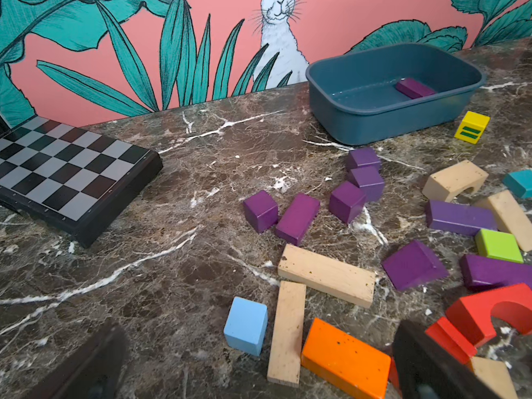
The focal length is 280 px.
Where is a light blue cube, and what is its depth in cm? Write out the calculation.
Location: (244, 326)
Endpoints: (226, 320), (266, 332)
Size in the image = sqrt((266 - 226)**2 + (332 - 320)**2) = 42 px
True size ~ 3.3 cm
Depth = focal length * true size / size in the image = 280 * 3.3 / 42 = 22.0 cm
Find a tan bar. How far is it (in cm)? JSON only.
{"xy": [287, 332], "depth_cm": 23.1}
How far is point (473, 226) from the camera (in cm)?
28.8
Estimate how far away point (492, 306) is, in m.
0.219
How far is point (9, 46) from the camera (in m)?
0.436
